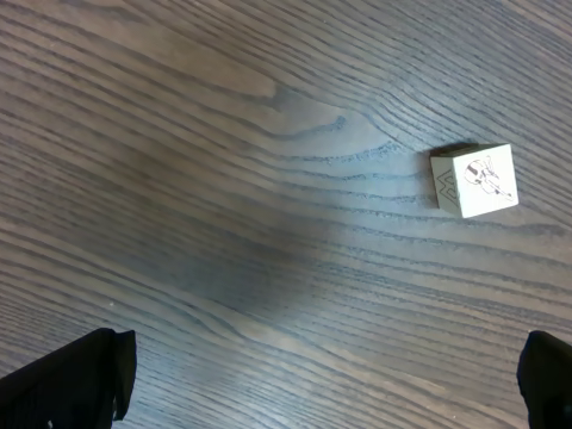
> Judging from the image, how far is the lone cube at pixel <474, 180> from the point at <567, 302> in cm? Digits only.
11.7
> Give the depth of the lone cube at pixel <474, 180> relative to the camera. Answer in cm. Digits only.
18.2
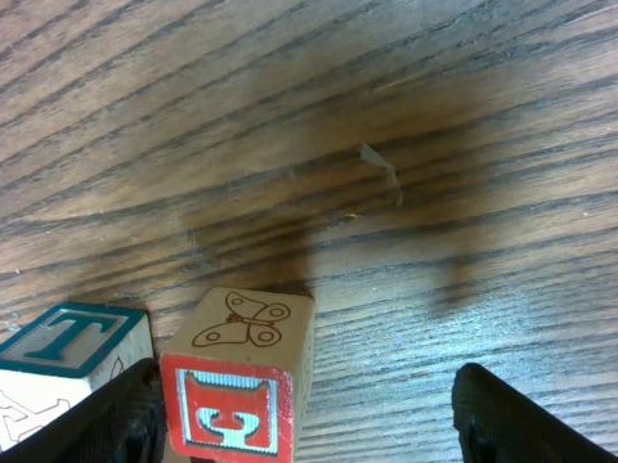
> Judging from the image, how far is the red-printed wooden cube at pixel <229, 392> from the point at <231, 291> in cm? Digits only.
3.2
> Give the depth of the red-printed wooden cube at pixel <229, 392> relative to the camera. Answer in cm. Digits only.
8.7
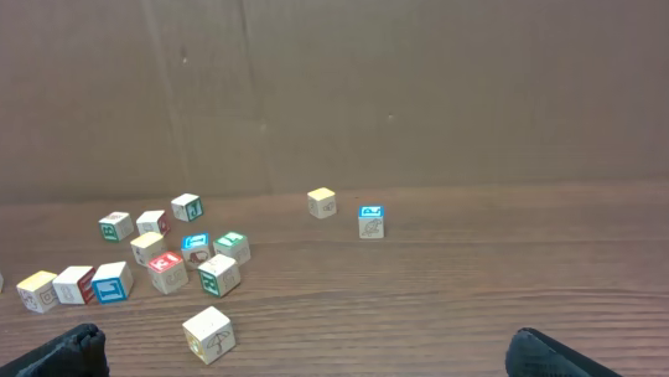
> Judging from the image, how far is the point at <362, 263> from the wall at pixel <419, 77> in cm? Digits only.
28.1
> Give the depth of the point at <84, 134> relative to the camera. Answer in cm. Digits only.
65.8
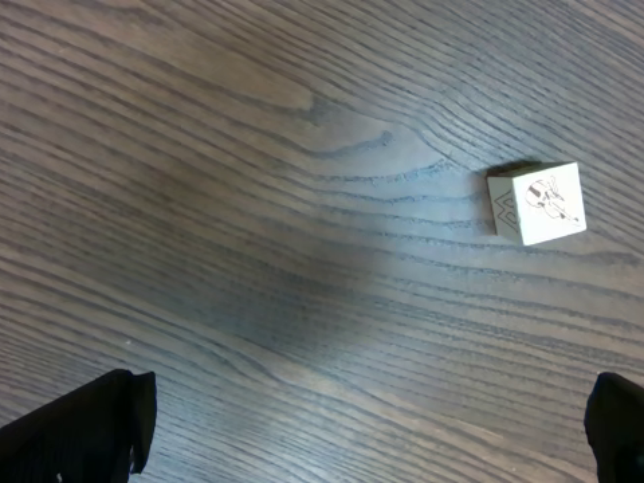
> Judging from the image, how far is the whitish cube at pixel <538, 203> from the point at <176, 58> in cm? Digits only.
17.2
> Give the depth of the whitish cube at pixel <538, 203> relative to the camera. Answer in cm. Digits only.
18.1
